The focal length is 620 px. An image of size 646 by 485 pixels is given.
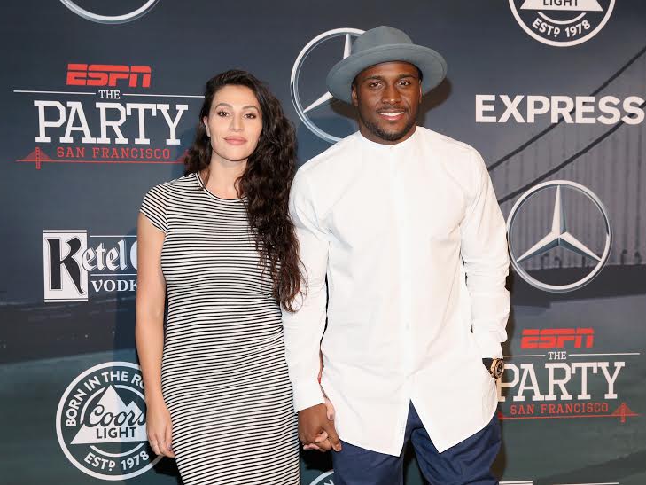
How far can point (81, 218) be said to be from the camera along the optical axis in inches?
101

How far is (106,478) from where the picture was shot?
2.63m

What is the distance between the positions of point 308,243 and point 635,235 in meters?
1.68

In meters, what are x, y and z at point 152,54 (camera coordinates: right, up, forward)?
(-0.70, 0.78, 2.56)

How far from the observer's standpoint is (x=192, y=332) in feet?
6.23

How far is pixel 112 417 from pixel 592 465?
2.15 meters

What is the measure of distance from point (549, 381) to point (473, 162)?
4.28 feet

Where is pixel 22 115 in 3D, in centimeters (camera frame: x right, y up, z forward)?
(-122, 52, 253)

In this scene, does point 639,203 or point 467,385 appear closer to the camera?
point 467,385

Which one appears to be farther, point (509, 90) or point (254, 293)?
point (509, 90)

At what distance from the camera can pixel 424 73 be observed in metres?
2.00

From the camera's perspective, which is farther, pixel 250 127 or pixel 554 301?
pixel 554 301

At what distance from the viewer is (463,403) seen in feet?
6.20

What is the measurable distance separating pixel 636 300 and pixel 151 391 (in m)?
2.15

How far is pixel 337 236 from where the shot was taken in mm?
1912

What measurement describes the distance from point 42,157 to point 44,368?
34.4 inches

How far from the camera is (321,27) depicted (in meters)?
2.62

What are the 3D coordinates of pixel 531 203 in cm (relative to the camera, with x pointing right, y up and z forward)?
(92, 17, 273)

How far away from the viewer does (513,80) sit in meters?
2.71

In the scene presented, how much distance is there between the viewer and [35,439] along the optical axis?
102 inches

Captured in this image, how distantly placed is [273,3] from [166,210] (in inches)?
45.0
